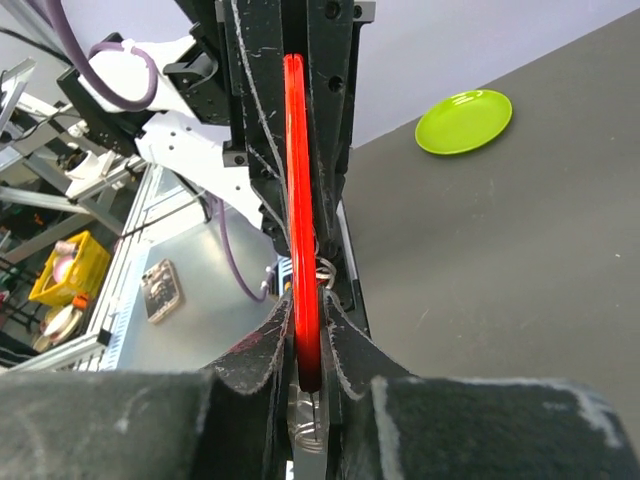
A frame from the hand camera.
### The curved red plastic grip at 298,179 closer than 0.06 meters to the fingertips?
yes

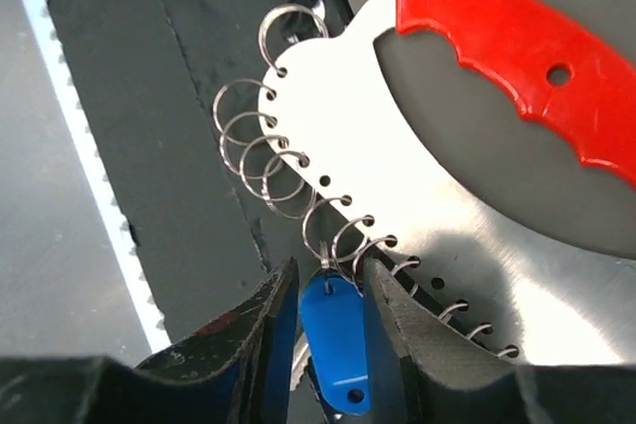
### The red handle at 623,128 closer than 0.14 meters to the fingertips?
yes

